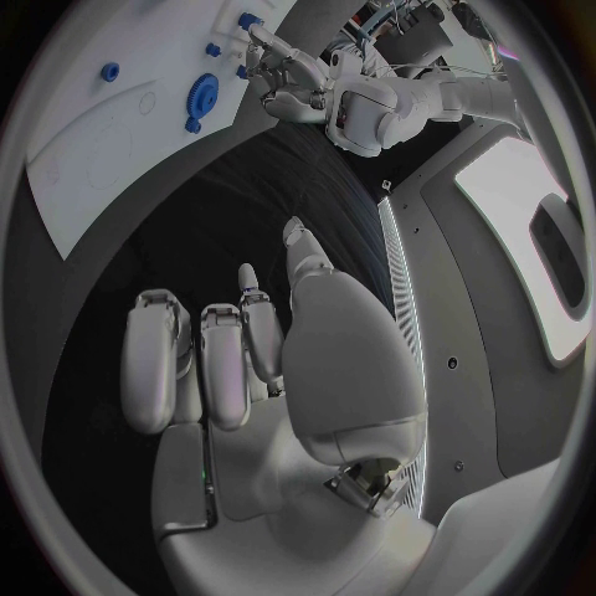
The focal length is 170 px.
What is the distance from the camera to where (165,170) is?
0.21m

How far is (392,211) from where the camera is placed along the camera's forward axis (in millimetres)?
2266

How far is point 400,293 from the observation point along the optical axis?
1.52 m

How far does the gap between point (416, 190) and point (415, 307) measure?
1666mm

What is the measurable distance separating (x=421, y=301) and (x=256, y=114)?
1641 millimetres

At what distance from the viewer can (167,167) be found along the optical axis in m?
0.20

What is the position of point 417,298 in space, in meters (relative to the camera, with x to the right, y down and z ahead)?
(1.173, 0.005, 1.325)

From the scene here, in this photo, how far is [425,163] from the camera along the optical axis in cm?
194.0

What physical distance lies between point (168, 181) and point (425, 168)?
3.26m

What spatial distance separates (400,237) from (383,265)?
582 millimetres

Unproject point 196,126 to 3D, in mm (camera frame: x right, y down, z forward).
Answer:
(-148, -212, 179)

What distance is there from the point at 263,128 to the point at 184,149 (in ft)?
1.41

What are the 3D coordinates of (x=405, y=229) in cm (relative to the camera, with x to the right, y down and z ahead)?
(148.6, -73.3, 186.1)

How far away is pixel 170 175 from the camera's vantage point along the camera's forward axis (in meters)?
0.23

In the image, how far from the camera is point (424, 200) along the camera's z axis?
1714 mm

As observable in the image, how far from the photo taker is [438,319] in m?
1.06

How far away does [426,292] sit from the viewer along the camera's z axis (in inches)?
49.77
